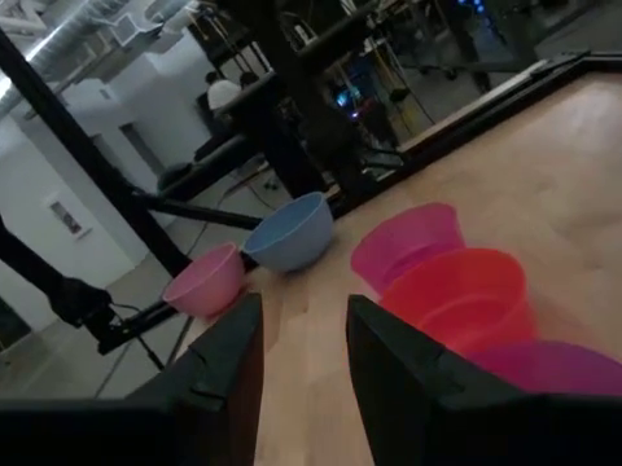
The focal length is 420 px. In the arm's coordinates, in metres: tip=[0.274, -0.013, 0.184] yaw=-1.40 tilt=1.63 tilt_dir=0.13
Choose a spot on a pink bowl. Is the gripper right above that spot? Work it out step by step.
Pink bowl: pixel (419, 234)
Where the gripper would land: below the picture
Offset right in the picture ≈ 0.092 m
Offset up in the picture ≈ 0.346 m
Picture right, in the arm's axes = (cos(yaw), sin(yaw)) = (cos(-1.40), sin(-1.40)) = (0.170, -0.985)
Picture up, in the arm's axes = (-sin(yaw), cos(yaw)) = (0.985, 0.170)
Move = offset right × picture right + offset up × picture up = 0.092 × (0.170, -0.985) + 0.346 × (0.985, 0.170) = (0.356, -0.032) m
Goal = tip + move = (0.274, -0.013) + (0.356, -0.032) = (0.630, -0.045) m
Length of the move = √(0.356² + (-0.032)²) = 0.357 m
Lined up (within 0.02 m)? 0.357 ≥ 0.02, so no
